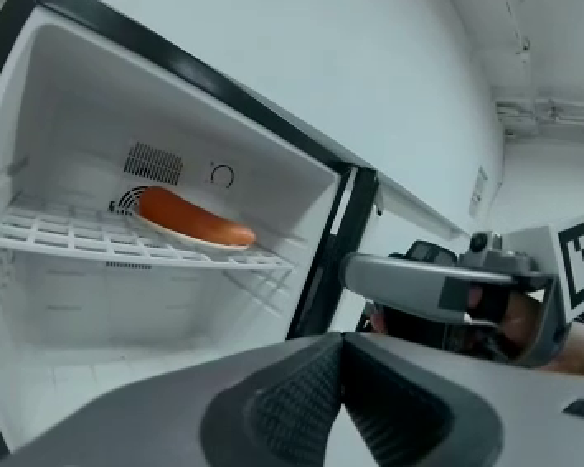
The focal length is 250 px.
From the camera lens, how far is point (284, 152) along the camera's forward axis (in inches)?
11.75

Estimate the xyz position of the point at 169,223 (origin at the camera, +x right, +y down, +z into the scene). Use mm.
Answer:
(-157, -11, 312)

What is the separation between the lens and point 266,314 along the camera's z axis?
1.389 feet

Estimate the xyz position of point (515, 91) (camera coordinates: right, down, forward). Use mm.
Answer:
(2419, -1564, 1800)

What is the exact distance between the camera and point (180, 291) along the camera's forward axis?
47.8 cm

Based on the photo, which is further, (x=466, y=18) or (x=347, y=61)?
(x=466, y=18)

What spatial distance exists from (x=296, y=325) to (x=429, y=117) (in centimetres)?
158.4

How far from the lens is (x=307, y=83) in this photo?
86.1 cm

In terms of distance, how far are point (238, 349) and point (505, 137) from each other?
4158 mm

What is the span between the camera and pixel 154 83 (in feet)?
0.583

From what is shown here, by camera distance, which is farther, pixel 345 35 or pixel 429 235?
pixel 429 235

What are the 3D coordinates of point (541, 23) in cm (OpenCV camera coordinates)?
(195.9, -170.9, 96.8)

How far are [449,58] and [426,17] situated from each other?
0.414 metres

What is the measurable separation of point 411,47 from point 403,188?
876 mm

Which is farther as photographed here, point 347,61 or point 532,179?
point 532,179

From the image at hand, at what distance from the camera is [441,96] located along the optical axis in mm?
1400

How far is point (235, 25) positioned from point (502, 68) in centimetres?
266.4

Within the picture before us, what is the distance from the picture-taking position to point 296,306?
399 millimetres

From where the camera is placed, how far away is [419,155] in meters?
1.377

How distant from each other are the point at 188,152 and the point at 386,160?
3.525 feet

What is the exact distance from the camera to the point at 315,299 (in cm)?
38.9

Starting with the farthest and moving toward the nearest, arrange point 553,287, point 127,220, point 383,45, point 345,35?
point 383,45, point 345,35, point 127,220, point 553,287

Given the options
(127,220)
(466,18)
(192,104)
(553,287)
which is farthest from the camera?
(466,18)
